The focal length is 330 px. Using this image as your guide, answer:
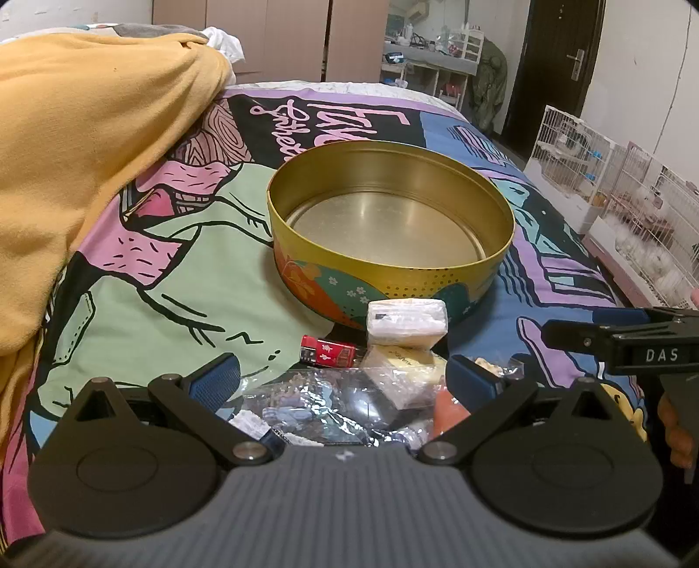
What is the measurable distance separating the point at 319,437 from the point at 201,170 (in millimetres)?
448

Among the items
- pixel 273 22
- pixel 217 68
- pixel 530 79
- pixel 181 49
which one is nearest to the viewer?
pixel 181 49

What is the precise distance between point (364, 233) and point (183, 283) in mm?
225

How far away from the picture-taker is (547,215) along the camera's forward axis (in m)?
0.489

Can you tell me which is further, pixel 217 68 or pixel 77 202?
pixel 217 68

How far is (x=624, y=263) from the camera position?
43.34 inches

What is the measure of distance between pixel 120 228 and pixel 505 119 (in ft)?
10.545

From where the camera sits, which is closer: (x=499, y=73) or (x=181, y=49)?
(x=181, y=49)

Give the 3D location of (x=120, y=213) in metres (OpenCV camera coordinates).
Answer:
(-0.316, -0.092, 0.373)

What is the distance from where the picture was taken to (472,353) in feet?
0.949

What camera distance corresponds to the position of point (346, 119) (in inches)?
27.21

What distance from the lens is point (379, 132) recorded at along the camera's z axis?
64.9 centimetres

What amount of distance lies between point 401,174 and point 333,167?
0.328 ft

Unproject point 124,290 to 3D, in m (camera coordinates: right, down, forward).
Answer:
(-0.231, 0.012, 0.284)

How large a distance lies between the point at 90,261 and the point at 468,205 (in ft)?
1.613

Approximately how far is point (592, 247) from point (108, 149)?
187.0 cm

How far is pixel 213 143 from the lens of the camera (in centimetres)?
53.1

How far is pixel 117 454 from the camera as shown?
0.047 meters

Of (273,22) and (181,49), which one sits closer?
(181,49)

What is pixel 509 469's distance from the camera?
0.046 m

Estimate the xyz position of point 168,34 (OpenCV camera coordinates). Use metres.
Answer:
(-0.492, -0.678, 0.610)

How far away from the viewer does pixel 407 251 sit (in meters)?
0.389

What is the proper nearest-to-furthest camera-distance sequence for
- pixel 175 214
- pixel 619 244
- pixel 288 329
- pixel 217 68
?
1. pixel 288 329
2. pixel 175 214
3. pixel 217 68
4. pixel 619 244
